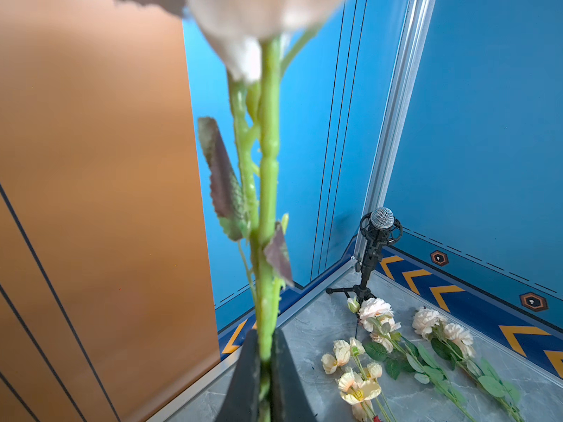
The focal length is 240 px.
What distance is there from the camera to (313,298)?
0.716 m

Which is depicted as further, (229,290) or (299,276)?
(299,276)

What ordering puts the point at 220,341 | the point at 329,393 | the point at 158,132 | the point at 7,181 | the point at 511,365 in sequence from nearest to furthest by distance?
the point at 7,181 → the point at 158,132 → the point at 329,393 → the point at 220,341 → the point at 511,365

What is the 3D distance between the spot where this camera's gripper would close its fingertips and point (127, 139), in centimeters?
28.0

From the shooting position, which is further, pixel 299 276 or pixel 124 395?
pixel 299 276

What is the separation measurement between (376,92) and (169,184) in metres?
0.560

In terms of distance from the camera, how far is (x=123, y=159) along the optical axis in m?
0.273

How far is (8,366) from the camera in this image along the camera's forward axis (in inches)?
10.29

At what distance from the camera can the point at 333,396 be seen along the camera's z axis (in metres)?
0.497

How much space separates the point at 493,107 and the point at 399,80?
0.213m

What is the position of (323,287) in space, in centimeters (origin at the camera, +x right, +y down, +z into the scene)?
(12.8, 22.5, 75.5)

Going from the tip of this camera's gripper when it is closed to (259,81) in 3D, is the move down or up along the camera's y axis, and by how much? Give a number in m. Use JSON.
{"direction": "up", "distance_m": 0.078}

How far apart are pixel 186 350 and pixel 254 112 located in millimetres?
531

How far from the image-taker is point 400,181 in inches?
29.53

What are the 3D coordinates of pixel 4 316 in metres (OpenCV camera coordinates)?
(-0.307, 0.110, 0.243)

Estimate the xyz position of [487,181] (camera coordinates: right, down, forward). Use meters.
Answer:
(0.491, -0.067, 0.600)

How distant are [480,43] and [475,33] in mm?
24

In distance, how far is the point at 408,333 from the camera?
24.79 inches

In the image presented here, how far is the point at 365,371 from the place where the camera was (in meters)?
0.533

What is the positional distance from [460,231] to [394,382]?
405mm

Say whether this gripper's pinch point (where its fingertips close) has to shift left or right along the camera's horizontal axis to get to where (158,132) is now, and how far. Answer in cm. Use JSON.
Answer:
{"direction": "left", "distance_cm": 15.2}

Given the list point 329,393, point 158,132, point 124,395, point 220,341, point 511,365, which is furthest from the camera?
point 511,365

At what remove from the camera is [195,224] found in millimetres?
380

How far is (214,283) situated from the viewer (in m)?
0.458

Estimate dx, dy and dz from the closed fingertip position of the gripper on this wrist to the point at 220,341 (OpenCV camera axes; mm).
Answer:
(-136, 233, 443)

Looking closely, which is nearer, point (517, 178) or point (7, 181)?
point (7, 181)

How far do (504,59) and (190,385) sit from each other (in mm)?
941
